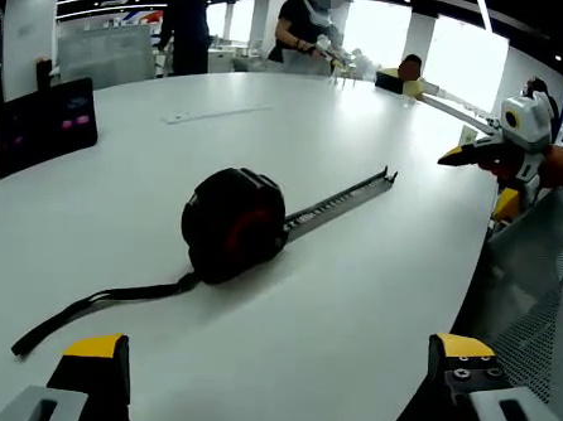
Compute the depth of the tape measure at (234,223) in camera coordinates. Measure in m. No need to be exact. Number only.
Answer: 0.18
